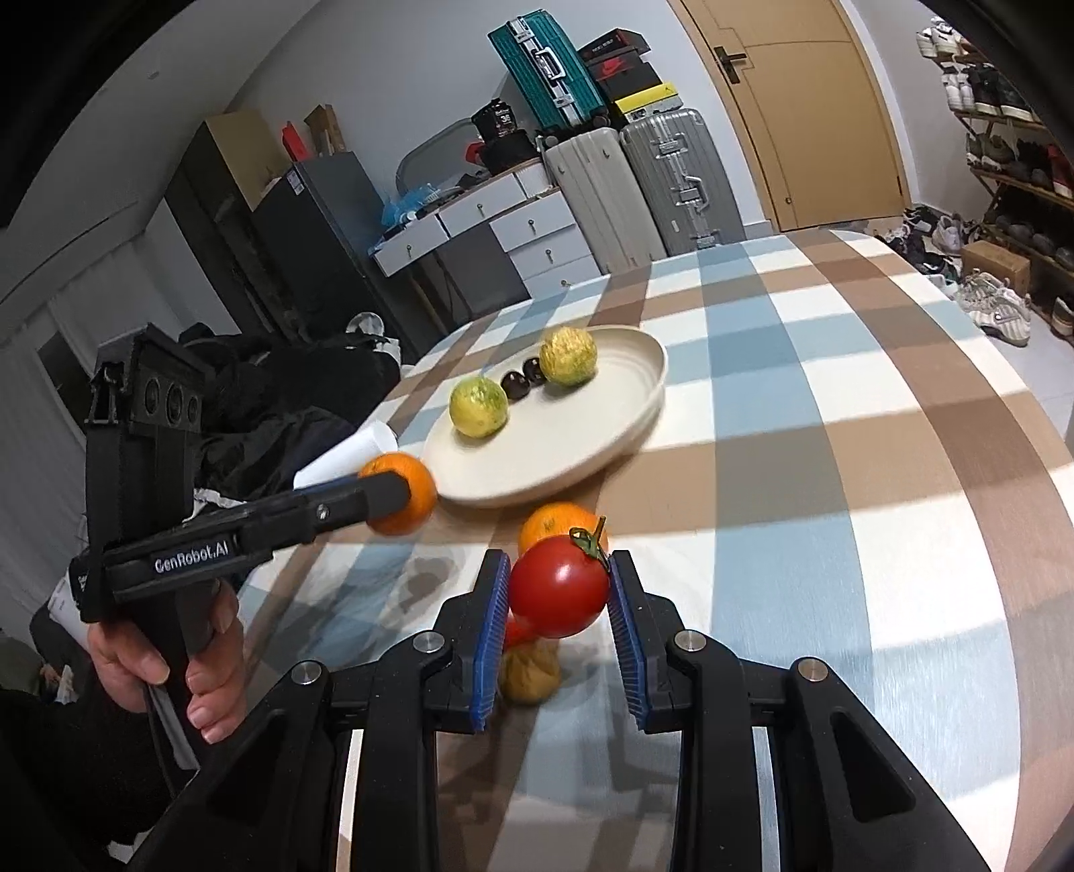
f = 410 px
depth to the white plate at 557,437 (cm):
28.8
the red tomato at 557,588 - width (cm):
2.8
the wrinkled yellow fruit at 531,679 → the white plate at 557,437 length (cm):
17.7
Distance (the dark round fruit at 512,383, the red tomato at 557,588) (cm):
26.8
